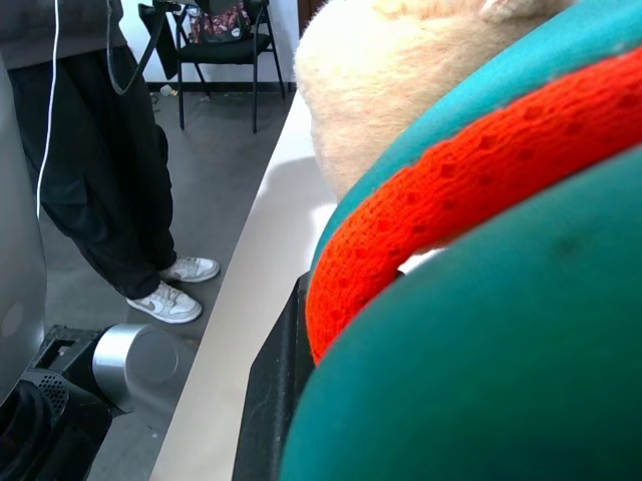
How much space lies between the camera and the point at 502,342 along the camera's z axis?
49 millimetres

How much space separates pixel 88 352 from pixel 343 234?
16.80 inches

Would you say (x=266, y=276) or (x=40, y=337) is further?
(x=266, y=276)

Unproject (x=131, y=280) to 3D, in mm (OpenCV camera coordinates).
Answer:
(-468, 102, 1002)

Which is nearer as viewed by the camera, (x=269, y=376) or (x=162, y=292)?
(x=269, y=376)

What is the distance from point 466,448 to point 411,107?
2.63 inches

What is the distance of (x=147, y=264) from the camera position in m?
1.02

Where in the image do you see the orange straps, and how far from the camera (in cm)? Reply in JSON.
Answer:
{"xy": [451, 199], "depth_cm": 5.8}

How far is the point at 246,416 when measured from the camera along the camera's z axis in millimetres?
71

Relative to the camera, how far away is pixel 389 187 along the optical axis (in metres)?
0.06

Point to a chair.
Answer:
(233,50)

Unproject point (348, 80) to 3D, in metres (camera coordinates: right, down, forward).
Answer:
(0.007, -0.036, 0.090)

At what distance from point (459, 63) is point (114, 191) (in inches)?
36.70

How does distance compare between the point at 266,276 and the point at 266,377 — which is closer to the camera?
the point at 266,377

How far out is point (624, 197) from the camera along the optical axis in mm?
46

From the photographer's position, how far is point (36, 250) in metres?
0.22

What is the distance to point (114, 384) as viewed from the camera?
1.285ft

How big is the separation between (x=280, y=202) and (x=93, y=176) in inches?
23.93

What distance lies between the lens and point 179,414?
0.24 metres
